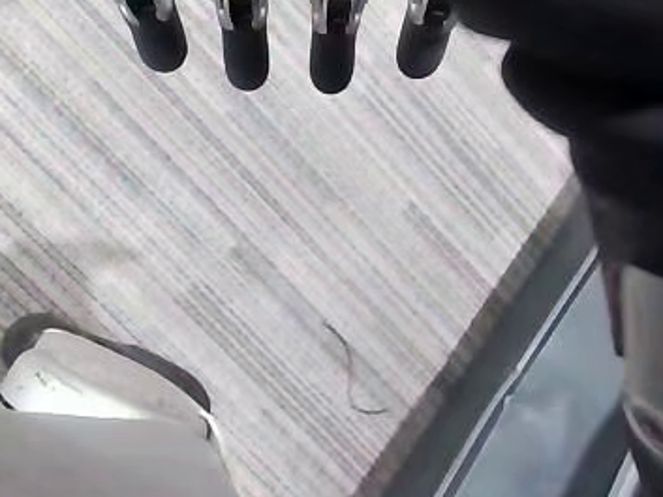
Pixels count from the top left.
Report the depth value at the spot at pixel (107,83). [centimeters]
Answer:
~55.1 centimeters
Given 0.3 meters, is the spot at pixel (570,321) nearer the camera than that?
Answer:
no
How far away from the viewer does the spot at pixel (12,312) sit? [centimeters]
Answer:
~49.0 centimeters
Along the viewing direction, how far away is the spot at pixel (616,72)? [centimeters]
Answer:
~5.9 centimeters
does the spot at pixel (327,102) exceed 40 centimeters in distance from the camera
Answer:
yes
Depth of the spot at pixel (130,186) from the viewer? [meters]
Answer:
~0.546 meters
